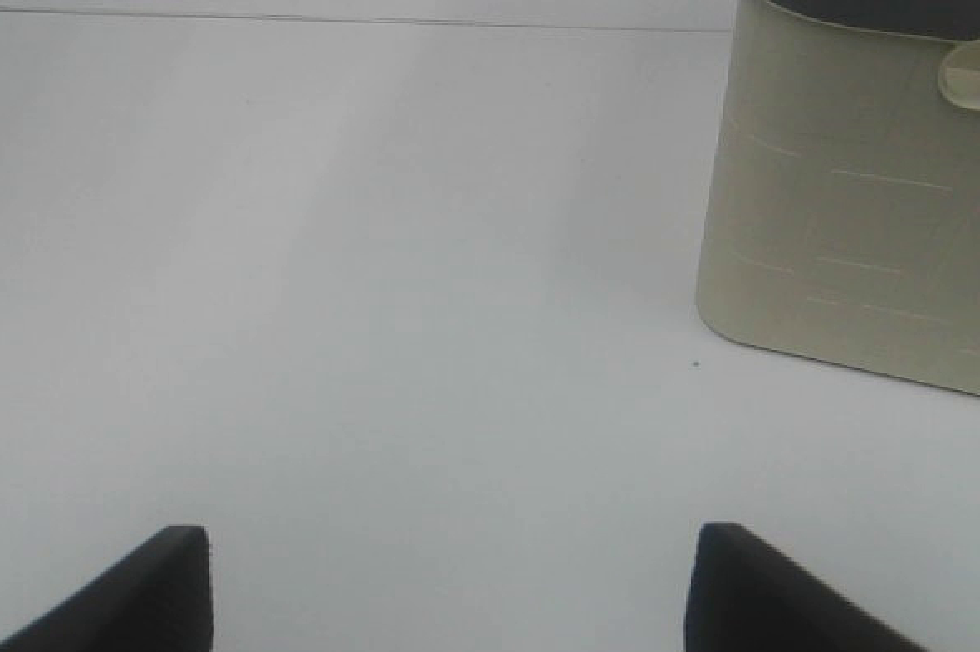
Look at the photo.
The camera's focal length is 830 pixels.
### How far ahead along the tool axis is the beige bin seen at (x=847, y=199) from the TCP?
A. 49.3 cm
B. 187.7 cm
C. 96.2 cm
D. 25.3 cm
D.

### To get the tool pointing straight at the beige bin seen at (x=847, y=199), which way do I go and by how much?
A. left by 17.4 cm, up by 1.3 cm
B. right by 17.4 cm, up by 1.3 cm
B.

